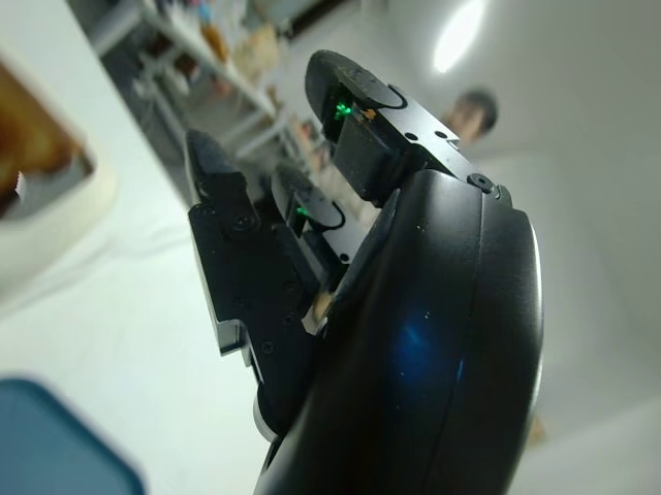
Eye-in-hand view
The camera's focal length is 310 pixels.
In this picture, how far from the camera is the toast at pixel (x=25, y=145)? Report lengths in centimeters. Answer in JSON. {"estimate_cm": 16.4}
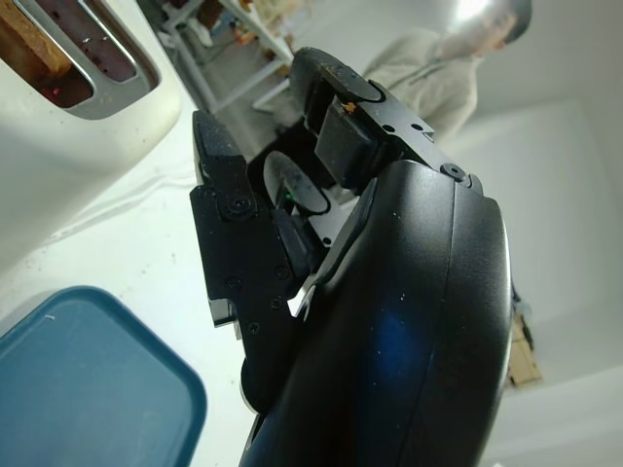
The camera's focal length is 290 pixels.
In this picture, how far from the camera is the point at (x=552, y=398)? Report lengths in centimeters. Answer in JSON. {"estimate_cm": 281.8}
